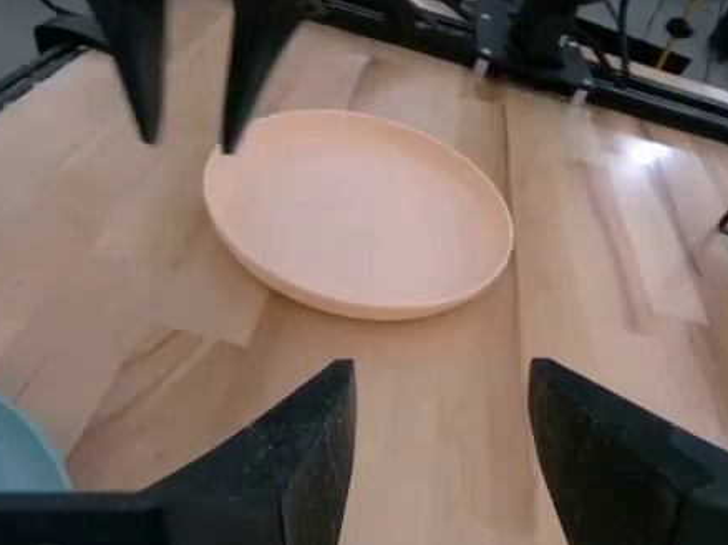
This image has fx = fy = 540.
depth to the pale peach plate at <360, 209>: 34 cm.
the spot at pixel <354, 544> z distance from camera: 20 cm.
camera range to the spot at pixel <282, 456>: 7 cm.
